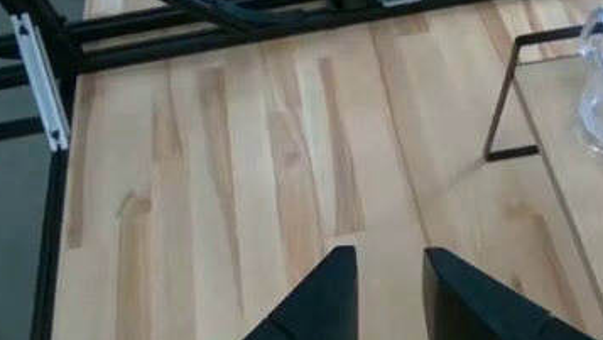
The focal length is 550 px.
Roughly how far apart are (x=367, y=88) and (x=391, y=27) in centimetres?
9.9

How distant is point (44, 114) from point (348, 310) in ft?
2.155

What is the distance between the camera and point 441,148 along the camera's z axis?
588 millimetres

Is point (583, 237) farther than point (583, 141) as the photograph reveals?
No

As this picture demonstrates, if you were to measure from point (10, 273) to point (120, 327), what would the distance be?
1.242m

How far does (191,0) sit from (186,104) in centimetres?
11.8

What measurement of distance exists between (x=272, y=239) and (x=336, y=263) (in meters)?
0.473

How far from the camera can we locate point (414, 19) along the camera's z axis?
2.252ft

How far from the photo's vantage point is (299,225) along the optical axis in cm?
56.7

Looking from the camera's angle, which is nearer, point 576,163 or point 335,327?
point 335,327

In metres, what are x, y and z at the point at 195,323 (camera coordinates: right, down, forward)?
(-0.100, 0.146, 0.531)

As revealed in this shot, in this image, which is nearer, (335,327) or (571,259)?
(335,327)

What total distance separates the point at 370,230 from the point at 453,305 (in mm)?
470

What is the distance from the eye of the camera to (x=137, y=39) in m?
0.727

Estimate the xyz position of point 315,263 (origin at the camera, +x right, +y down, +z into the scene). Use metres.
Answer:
(0.014, 0.092, 0.544)

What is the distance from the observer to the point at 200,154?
0.630 m

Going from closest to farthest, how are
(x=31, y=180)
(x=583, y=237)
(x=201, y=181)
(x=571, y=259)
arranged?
(x=583, y=237), (x=571, y=259), (x=201, y=181), (x=31, y=180)

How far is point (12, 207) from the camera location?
5.623 feet

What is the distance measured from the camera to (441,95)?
62.3 centimetres

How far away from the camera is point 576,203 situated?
1.243 ft

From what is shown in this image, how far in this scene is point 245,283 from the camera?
1.787 feet

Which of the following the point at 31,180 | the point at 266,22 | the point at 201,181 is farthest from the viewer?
the point at 31,180

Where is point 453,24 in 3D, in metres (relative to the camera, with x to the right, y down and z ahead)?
(0.190, -0.180, 0.673)
